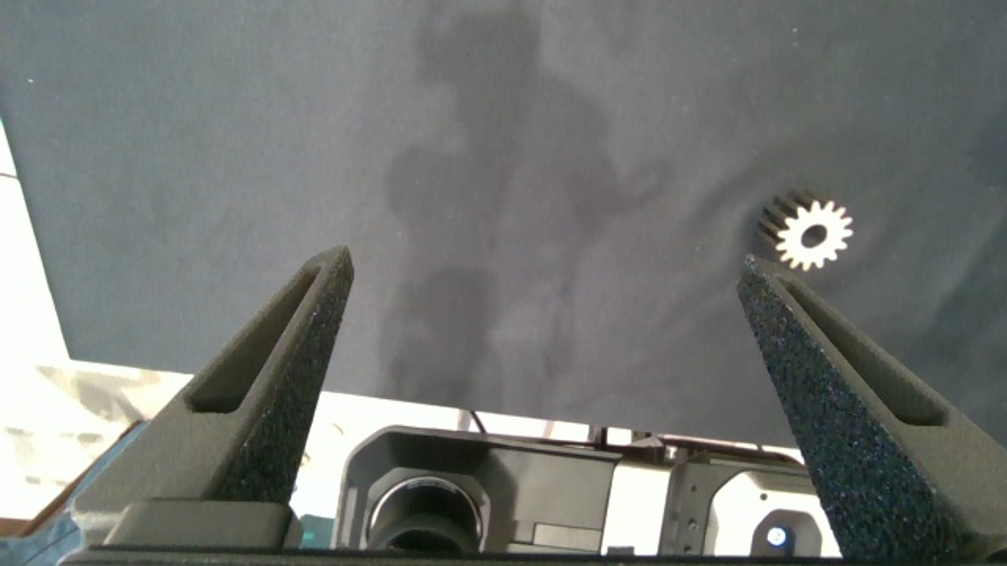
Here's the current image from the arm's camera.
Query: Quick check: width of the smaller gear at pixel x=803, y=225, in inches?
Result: That'd be about 1.9 inches.
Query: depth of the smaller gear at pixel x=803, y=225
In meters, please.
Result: The depth is 0.285 meters.
